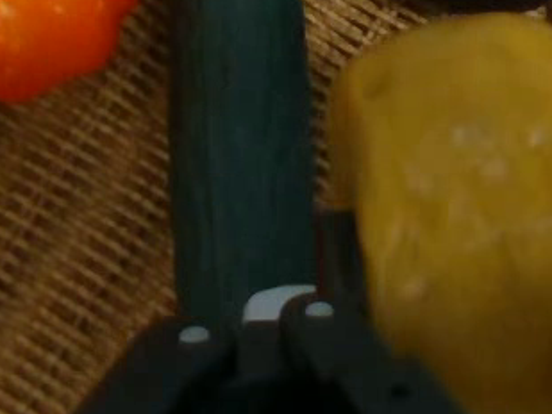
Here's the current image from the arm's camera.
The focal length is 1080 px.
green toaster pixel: Can't see any green toaster.
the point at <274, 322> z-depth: 15.6 centimetres.
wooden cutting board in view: No.
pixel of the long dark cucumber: <240, 74>
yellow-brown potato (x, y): <483, 207>
